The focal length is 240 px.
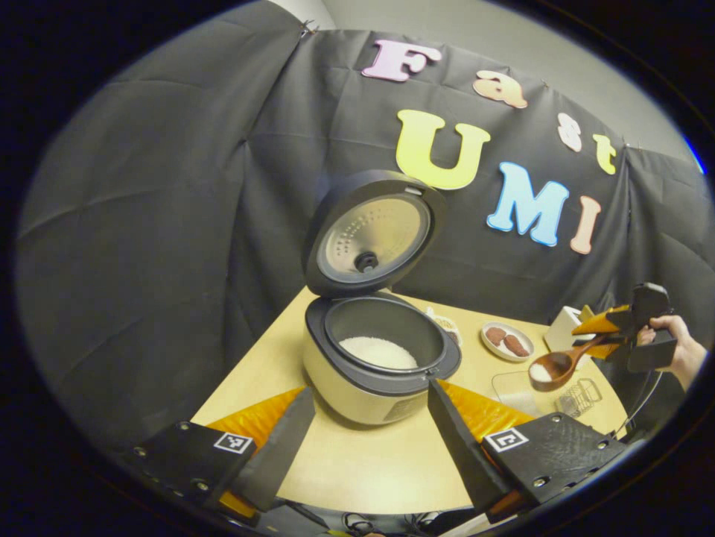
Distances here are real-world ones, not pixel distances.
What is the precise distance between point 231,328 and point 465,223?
43.28 inches

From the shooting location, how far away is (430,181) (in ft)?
2.580

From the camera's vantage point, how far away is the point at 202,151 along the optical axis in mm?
542

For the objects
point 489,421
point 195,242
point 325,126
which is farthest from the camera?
point 325,126

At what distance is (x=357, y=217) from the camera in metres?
0.362

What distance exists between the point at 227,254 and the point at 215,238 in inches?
3.99

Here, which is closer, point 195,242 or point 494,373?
point 494,373

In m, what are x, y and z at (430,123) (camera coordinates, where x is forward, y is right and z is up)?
(0.699, 0.261, 0.614)

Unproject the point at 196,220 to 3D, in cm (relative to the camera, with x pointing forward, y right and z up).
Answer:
(62.4, -51.5, 17.8)

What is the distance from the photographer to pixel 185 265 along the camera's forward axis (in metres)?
0.616

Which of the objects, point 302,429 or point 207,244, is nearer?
point 302,429

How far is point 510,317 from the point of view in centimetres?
97.1

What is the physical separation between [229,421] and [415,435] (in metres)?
0.416

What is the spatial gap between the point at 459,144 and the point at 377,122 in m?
0.317

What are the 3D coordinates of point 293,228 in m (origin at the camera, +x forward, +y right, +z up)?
(0.883, -0.246, 0.175)

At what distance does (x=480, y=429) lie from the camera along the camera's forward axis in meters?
0.070

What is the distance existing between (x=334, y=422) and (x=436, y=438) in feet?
0.676

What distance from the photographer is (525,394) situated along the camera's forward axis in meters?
0.429

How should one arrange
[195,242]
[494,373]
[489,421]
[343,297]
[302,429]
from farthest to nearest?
[195,242] → [494,373] → [343,297] → [302,429] → [489,421]

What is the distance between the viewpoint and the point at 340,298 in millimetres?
470

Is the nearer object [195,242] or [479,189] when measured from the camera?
[195,242]

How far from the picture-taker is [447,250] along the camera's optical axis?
89.3 centimetres

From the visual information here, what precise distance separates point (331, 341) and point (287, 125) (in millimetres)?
850
